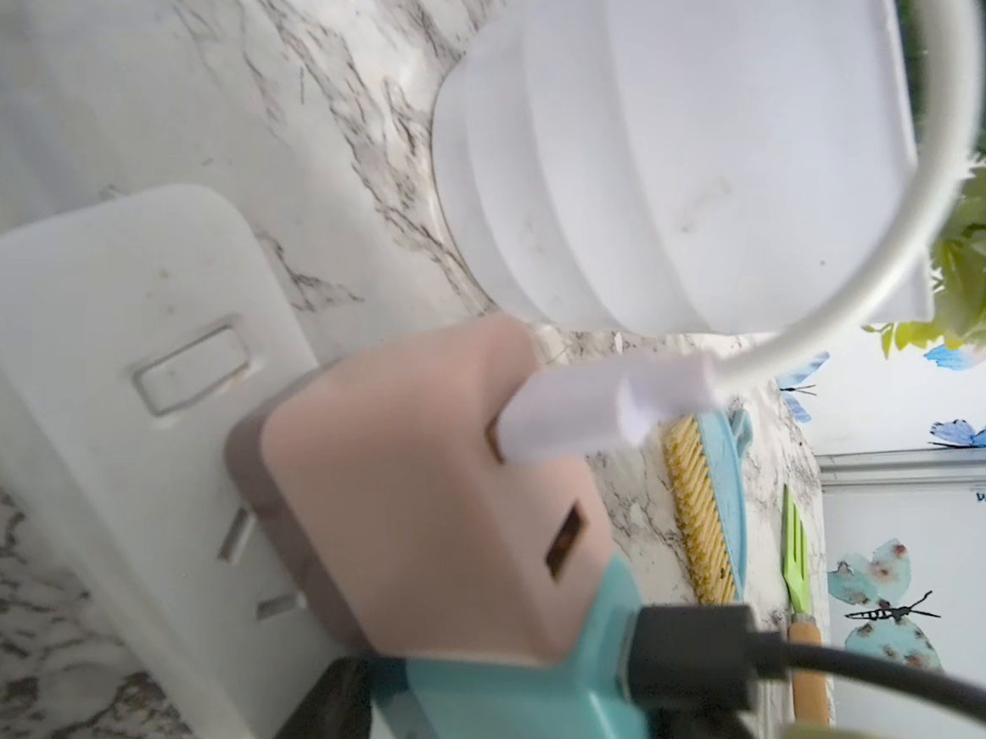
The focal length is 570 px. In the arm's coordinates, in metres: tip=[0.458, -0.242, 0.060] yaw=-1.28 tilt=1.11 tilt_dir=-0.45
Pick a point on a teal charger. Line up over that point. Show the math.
Teal charger: at (541, 734)
Going straight down, the gripper lands at: (501, 683)
Offset right in the picture: about -0.009 m, ignoring height (the point only appears right of the landing spot because of the viewpoint)
Offset up in the picture: about -0.002 m
Picture right, in the arm's axes = (cos(yaw), sin(yaw)) = (cos(-1.28), sin(-1.28)) = (0.287, -0.958)
Picture up, in the arm's axes = (-sin(yaw), cos(yaw)) = (0.958, 0.287)
Move = offset right * picture right + offset up * picture up = -0.009 * (0.287, -0.958) + (-0.002) * (0.958, 0.287) = (-0.004, 0.008) m
Target = tip + move = (0.458, -0.242) + (-0.004, 0.008) = (0.454, -0.234) m
Length of the move = sqrt((-0.004)^2 + 0.008^2) = 0.009 m
Lined up already (within 0.02 m)? 0.009 < 0.02, so yes
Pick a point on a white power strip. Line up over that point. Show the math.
White power strip: at (112, 334)
Going straight down, the gripper lands at: (501, 683)
Offset right in the picture: about -0.049 m
Offset up in the picture: about 0.052 m
Picture right, in the arm's axes = (cos(yaw), sin(yaw)) = (cos(-1.28), sin(-1.28)) = (0.287, -0.958)
Picture up, in the arm's axes = (-sin(yaw), cos(yaw)) = (0.958, 0.287)
Move = offset right * picture right + offset up * picture up = -0.049 * (0.287, -0.958) + 0.052 * (0.958, 0.287) = (0.036, 0.062) m
Target = tip + move = (0.458, -0.242) + (0.036, 0.062) = (0.494, -0.180) m
Length of the move = sqrt(0.036^2 + 0.062^2) = 0.072 m
Lined up already (within 0.02 m)? 0.072 >= 0.02, so no
